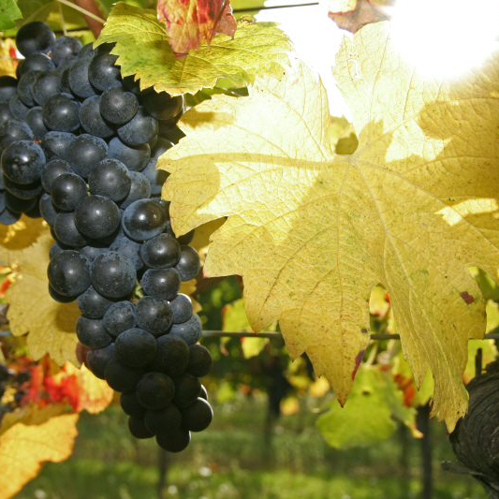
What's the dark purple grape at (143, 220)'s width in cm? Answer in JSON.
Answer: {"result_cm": 1.3}
